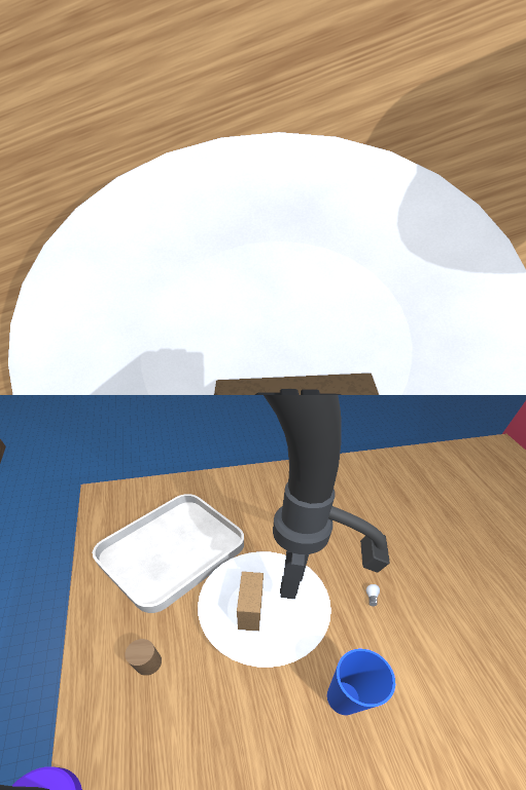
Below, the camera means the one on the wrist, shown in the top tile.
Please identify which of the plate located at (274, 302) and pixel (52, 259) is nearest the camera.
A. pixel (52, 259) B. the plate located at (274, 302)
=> A
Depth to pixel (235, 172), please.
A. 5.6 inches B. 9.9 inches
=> A
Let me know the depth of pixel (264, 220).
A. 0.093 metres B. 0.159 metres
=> B
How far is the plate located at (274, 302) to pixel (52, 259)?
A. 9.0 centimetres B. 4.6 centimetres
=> A
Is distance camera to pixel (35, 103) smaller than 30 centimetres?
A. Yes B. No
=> A
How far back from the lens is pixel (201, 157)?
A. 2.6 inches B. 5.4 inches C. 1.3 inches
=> B
